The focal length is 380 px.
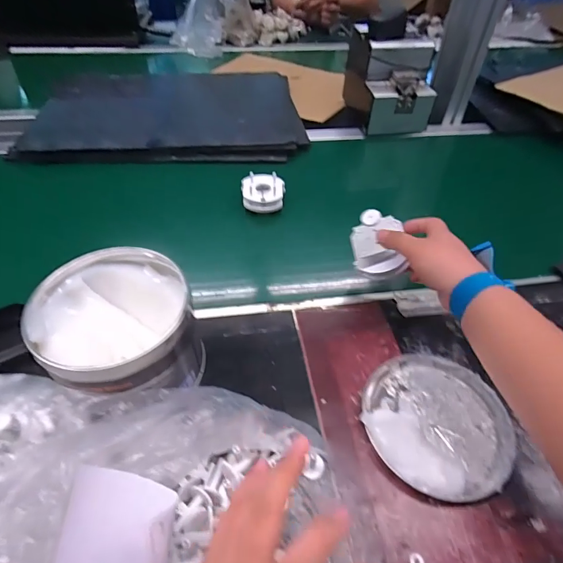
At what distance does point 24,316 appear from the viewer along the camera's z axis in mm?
300

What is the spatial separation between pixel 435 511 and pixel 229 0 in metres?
1.278

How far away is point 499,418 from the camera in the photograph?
1.159ft

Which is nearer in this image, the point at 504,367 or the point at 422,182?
the point at 504,367

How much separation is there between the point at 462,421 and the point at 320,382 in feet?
0.443

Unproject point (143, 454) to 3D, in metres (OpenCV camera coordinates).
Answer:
(-0.095, 0.119, 0.264)

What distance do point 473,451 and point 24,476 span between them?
349 millimetres

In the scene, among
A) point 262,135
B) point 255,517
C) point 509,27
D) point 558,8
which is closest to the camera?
point 255,517

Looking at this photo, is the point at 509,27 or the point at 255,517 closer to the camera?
the point at 255,517

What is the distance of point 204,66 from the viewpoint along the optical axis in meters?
1.128

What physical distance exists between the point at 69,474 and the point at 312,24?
1.476 meters

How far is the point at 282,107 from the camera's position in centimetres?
80.5

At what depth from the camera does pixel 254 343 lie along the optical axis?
40.8 centimetres

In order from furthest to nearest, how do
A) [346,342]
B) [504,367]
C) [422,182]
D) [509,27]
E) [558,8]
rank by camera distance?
[558,8] → [509,27] → [422,182] → [346,342] → [504,367]

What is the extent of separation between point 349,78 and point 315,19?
65.8cm

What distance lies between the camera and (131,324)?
36.0cm

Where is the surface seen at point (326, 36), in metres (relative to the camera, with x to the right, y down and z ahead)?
(0.152, -0.835, 1.303)

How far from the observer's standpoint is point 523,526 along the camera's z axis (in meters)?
0.297

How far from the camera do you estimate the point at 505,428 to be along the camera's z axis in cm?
34.1

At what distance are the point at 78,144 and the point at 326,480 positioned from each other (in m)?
0.660

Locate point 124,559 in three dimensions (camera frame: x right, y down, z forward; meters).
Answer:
(-0.101, 0.179, 0.246)

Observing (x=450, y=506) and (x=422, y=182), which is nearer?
(x=450, y=506)

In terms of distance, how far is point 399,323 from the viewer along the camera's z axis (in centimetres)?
43.1
